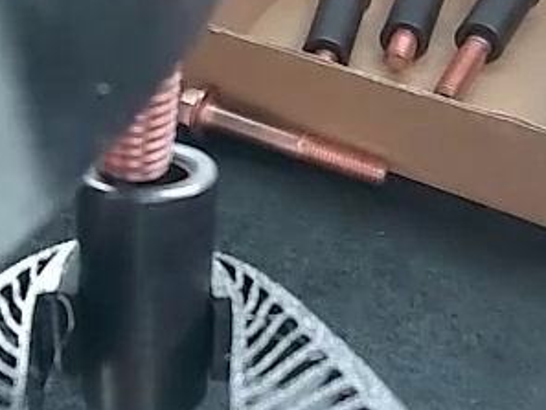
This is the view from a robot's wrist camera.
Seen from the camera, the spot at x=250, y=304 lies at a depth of 114 mm.
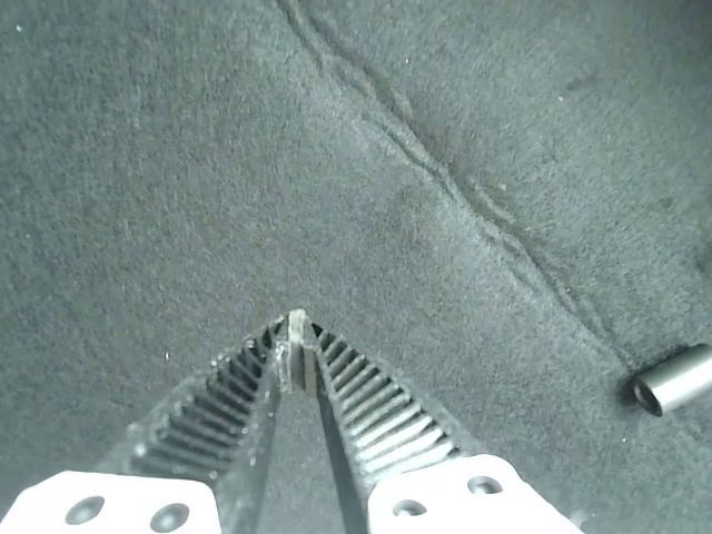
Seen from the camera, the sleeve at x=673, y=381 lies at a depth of 199 mm.
